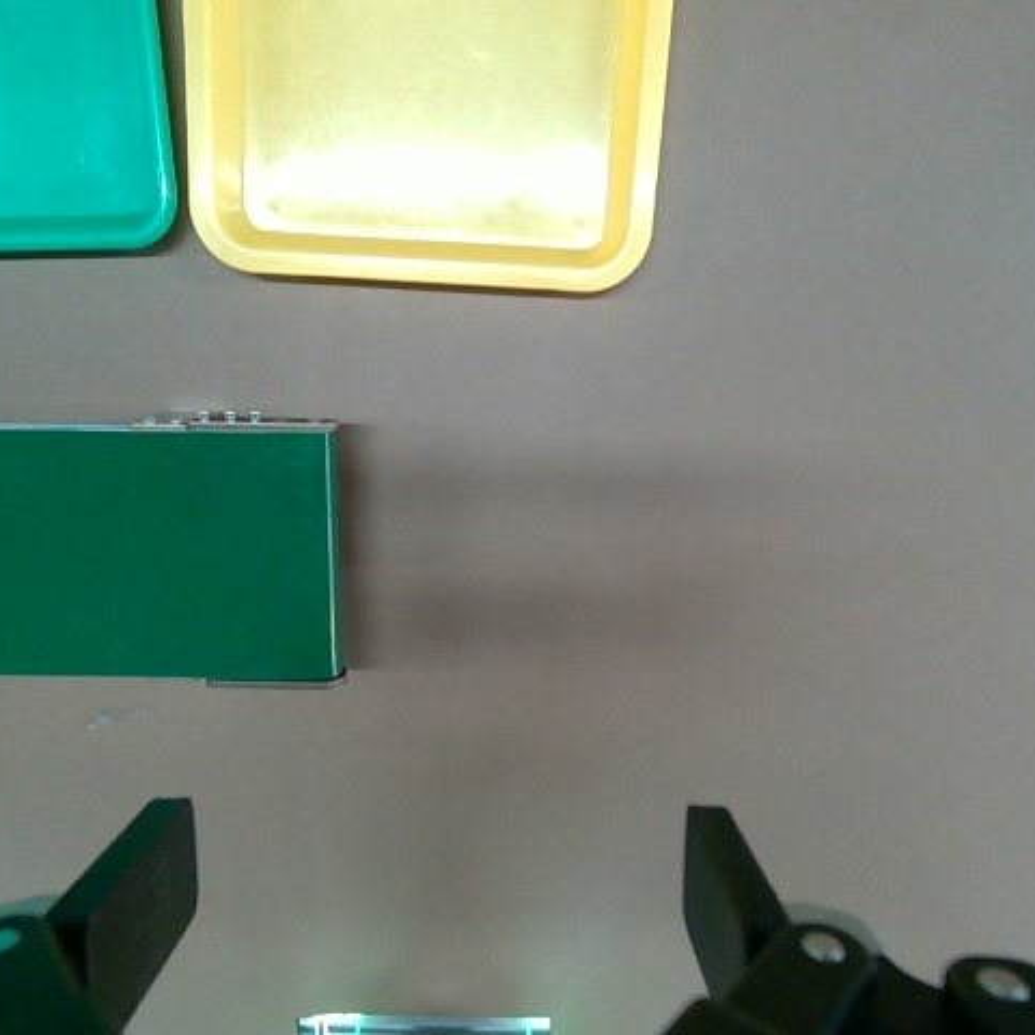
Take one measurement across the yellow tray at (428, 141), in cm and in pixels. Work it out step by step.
Real size ≈ 26.4 cm
Opposite edges: (190, 145), (658, 145)
Size in the image = 658 − 190 = 468 px
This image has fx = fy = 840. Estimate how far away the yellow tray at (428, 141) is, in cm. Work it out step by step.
Distance = focal length × real size / size in the image = 840 × 26.4 / 468 = 47.4 cm
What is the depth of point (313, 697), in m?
0.580
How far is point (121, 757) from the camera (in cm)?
59.2
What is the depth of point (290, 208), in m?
0.500
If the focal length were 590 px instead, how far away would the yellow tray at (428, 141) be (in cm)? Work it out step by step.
Distance = focal length × real size / size in the image = 590 × 26.4 / 468 = 33.3 cm
